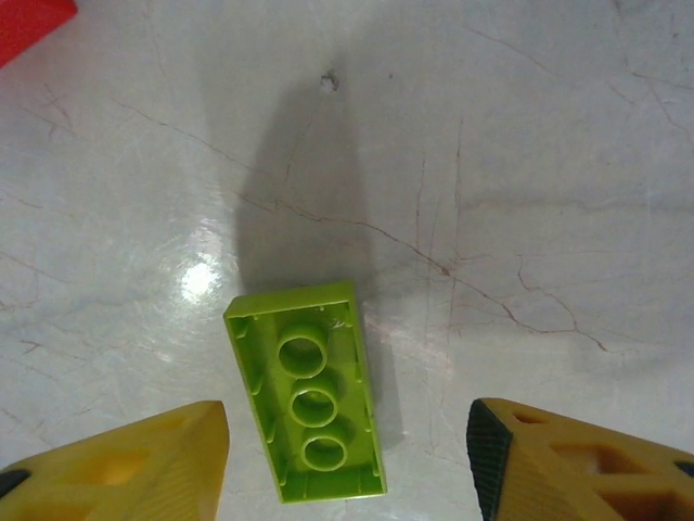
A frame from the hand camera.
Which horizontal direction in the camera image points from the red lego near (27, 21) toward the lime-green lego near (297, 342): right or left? right
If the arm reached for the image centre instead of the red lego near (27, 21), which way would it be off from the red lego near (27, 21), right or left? right
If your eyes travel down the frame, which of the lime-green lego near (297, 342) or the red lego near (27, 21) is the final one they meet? the lime-green lego
